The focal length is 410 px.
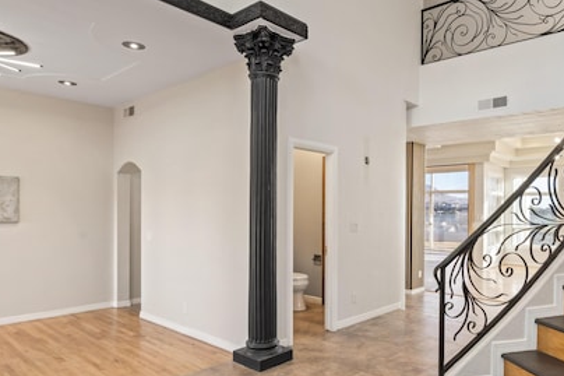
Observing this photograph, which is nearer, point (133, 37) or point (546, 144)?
point (133, 37)

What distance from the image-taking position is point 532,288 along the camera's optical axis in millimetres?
2381

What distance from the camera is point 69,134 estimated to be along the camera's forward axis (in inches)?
249

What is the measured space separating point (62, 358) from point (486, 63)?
19.9 feet

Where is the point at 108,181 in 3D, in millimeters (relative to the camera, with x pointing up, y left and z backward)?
(83, 2548, -6647)

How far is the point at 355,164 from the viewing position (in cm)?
509

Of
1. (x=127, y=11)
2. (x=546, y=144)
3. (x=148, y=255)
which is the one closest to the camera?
(x=127, y=11)

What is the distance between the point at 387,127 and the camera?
5576mm

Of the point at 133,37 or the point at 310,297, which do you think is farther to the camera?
the point at 310,297

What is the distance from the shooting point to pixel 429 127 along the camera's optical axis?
6017 mm

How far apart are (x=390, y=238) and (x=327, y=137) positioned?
6.02ft

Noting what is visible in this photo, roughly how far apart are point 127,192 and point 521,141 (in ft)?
29.6

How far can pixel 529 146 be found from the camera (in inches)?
381

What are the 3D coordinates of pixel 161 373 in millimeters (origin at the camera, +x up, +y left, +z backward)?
(-1681, 1056, -3801)

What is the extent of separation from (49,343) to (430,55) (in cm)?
640

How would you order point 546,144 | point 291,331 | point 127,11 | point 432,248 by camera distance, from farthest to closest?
point 432,248 → point 546,144 → point 291,331 → point 127,11

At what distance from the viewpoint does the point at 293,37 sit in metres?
3.89

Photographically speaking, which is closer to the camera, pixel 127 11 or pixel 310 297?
pixel 127 11

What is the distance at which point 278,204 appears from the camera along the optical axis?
424 cm

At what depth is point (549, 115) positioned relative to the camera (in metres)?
4.92

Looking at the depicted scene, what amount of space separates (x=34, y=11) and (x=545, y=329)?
4.30 meters

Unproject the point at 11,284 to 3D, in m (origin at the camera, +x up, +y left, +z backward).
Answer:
(-1.26, 3.39, -5.78)

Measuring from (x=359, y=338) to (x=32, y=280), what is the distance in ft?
14.5
